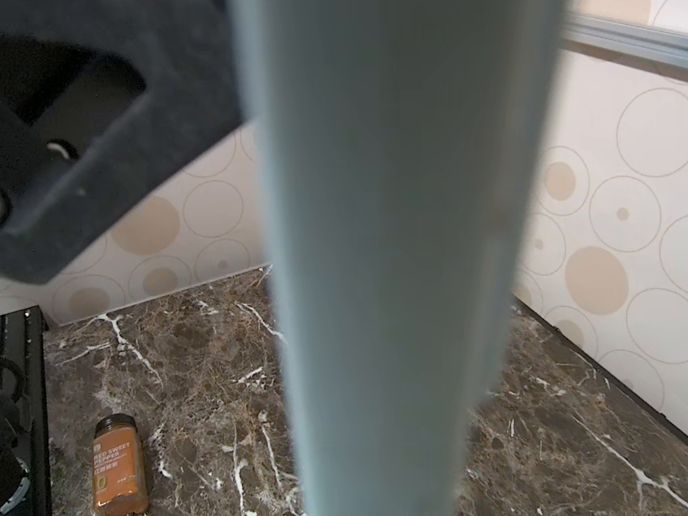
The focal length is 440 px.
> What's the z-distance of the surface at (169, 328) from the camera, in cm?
70.9 centimeters from the camera.
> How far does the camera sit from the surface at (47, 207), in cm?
I'd say 7.8 centimeters.
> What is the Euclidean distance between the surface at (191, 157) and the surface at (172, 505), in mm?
~530 millimeters
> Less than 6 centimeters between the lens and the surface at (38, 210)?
No
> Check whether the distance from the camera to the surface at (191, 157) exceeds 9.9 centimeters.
No
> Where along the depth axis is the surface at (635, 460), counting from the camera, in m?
About 0.535 meters from the camera.
